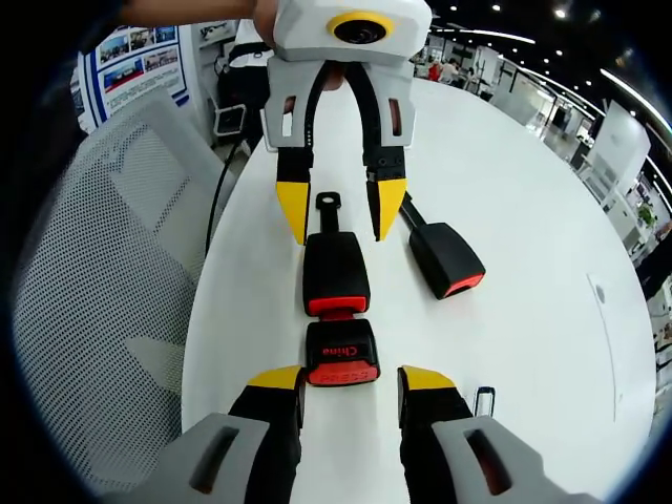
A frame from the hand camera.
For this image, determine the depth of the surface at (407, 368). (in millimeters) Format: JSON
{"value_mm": 104}
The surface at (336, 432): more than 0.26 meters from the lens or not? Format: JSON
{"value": false}
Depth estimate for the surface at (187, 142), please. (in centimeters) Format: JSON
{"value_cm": 21.2}
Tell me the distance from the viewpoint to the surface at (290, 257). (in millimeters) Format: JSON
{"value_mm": 213}
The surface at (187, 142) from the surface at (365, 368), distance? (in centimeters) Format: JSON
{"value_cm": 32.8}
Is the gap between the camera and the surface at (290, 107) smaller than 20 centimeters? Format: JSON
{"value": true}
